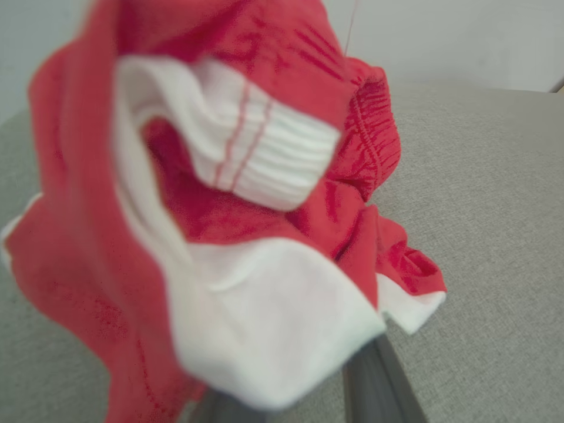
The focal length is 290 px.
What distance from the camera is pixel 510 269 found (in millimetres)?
135

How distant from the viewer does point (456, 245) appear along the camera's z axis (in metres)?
0.14

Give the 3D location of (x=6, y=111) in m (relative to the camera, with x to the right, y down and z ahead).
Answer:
(-0.370, -0.134, 0.418)

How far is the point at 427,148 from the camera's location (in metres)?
0.18

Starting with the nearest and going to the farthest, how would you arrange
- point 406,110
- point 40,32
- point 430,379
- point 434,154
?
point 430,379
point 434,154
point 406,110
point 40,32

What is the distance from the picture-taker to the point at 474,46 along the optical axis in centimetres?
53.6

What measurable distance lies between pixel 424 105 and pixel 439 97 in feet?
0.09

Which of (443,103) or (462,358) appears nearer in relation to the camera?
(462,358)

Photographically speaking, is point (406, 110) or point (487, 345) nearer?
point (487, 345)

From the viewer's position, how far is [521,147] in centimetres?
20.4

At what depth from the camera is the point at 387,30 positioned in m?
0.47

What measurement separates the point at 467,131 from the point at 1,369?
297mm

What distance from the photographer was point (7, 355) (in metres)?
0.12

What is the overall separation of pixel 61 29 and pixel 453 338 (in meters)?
0.49

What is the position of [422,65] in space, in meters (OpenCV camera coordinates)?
(0.270, -0.284, 0.545)

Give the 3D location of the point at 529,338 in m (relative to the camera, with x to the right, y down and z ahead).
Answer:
(0.116, 0.059, 0.116)

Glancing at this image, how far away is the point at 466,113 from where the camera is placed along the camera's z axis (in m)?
0.22

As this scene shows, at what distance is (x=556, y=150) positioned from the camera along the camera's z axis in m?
0.21

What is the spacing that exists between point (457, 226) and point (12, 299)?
0.22 m

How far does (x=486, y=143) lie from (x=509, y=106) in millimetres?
99

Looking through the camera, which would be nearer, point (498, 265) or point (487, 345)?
point (487, 345)

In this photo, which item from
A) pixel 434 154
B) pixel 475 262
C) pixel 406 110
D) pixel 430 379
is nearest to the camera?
pixel 430 379

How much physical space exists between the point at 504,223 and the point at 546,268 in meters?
0.03
